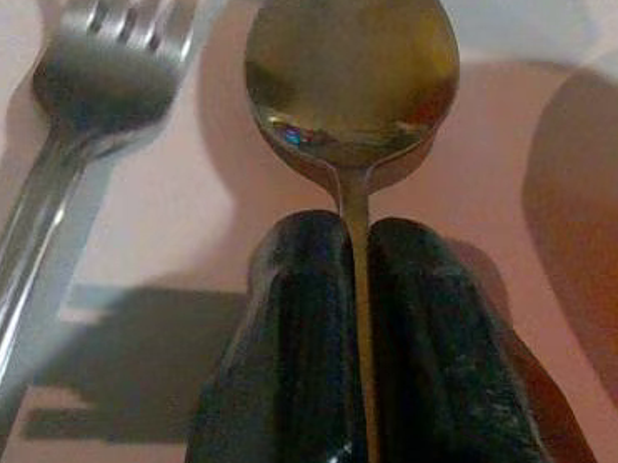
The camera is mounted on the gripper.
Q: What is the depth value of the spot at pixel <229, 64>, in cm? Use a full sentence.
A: The camera sees the spot at pixel <229, 64> at a depth of 12.7 cm.
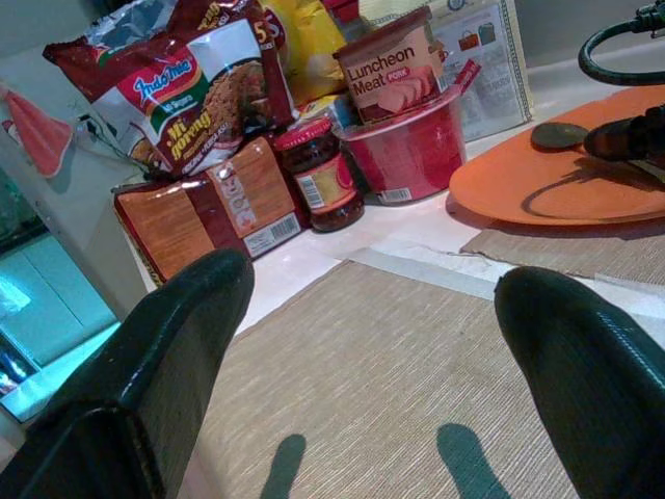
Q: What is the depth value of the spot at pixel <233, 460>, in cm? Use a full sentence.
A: The camera sees the spot at pixel <233, 460> at a depth of 21.7 cm.
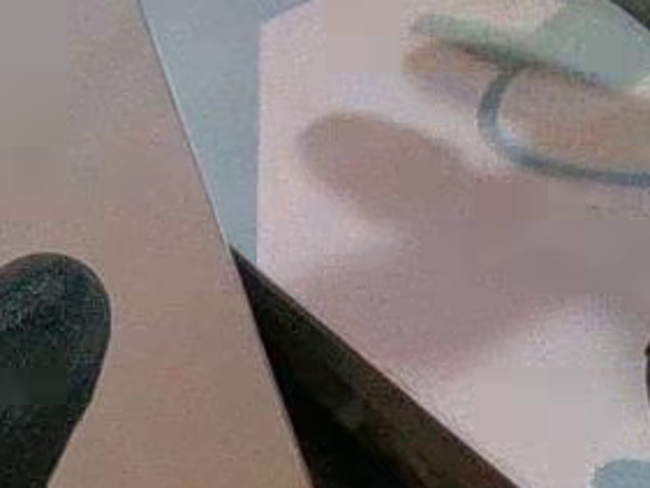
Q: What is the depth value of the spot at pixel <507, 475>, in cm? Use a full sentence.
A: The camera sees the spot at pixel <507, 475> at a depth of 18.3 cm.
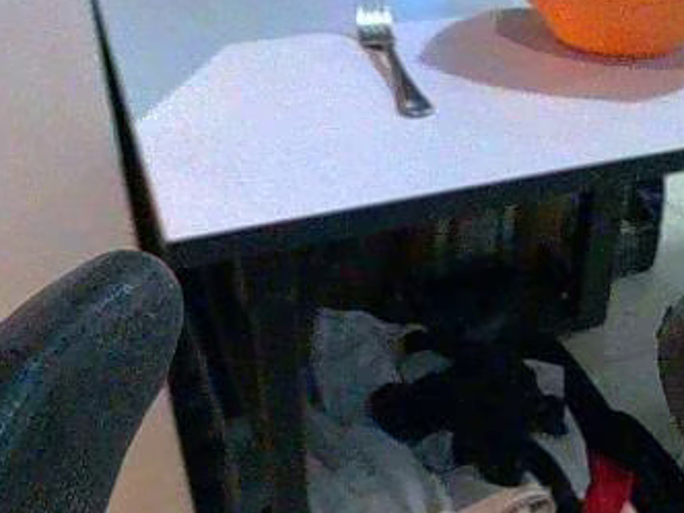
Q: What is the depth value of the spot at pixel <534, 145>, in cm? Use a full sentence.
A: The camera sees the spot at pixel <534, 145> at a depth of 44.4 cm.
